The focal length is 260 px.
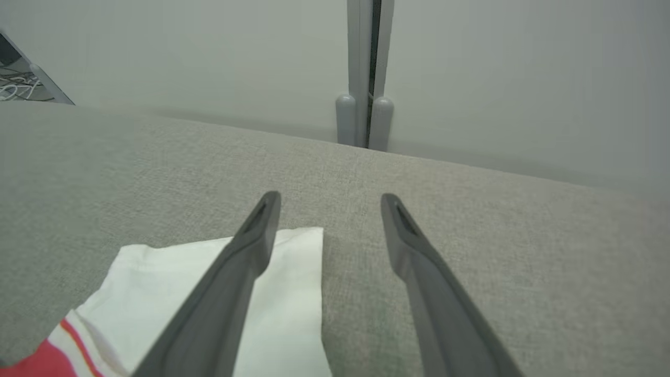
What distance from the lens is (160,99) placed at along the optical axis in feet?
1.978

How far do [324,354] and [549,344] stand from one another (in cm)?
12.9

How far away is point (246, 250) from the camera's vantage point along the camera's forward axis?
7.8 cm

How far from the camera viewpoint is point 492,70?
379mm

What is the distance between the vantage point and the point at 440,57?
1.272ft

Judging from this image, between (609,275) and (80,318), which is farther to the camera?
(609,275)

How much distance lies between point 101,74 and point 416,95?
0.729 meters

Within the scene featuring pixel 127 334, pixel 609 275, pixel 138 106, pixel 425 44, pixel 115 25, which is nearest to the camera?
pixel 127 334

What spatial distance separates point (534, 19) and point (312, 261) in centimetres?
40.8

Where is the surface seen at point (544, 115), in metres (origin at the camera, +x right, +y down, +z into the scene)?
(0.342, -0.113, 0.405)

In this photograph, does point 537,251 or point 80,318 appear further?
point 537,251

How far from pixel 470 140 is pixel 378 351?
452 millimetres

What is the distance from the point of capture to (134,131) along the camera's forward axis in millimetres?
288

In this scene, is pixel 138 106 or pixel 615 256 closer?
pixel 615 256

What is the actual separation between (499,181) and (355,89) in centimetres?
31.3

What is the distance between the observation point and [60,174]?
23.7 cm

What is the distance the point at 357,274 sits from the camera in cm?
16.8

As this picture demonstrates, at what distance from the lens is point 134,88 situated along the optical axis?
598mm

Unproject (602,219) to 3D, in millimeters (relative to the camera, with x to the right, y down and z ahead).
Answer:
(223, 29, 201)

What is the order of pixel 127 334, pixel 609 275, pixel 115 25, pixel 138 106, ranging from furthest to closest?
pixel 138 106 > pixel 115 25 > pixel 609 275 > pixel 127 334

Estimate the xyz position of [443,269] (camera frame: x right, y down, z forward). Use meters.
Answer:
(0.030, 0.024, 0.071)

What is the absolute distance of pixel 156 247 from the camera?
0.181 meters

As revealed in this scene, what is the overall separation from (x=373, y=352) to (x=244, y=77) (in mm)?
510
